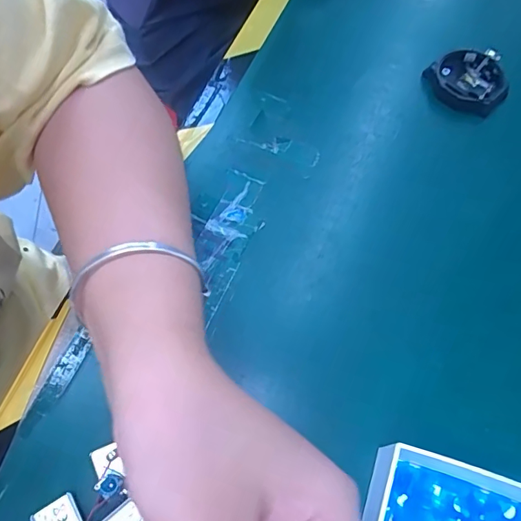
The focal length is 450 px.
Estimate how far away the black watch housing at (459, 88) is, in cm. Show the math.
Opposite edges: (422, 83), (508, 83)
Physical size ≈ 6.0 cm
Size in pixels = 508 − 422 = 86 px
Distance = focal length × physical size / size in pixels = 450 × 6.0 / 86 = 31.4 cm
